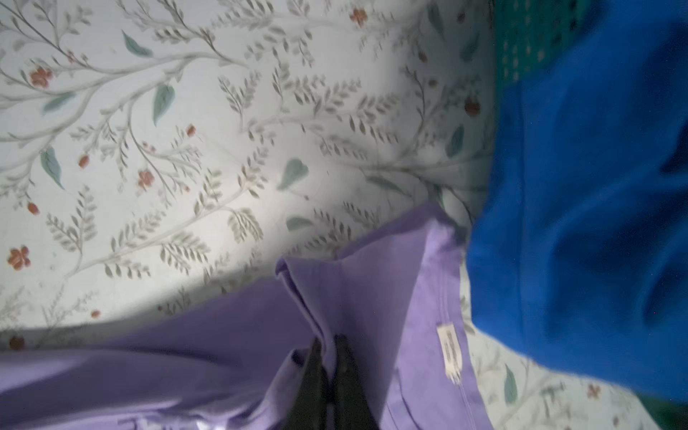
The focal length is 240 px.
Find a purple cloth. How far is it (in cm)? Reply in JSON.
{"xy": [209, 366], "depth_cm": 18.8}
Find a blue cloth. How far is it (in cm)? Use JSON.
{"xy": [579, 247], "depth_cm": 11.0}
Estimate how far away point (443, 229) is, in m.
0.209
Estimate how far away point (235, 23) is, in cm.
20.1
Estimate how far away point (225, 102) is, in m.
0.200
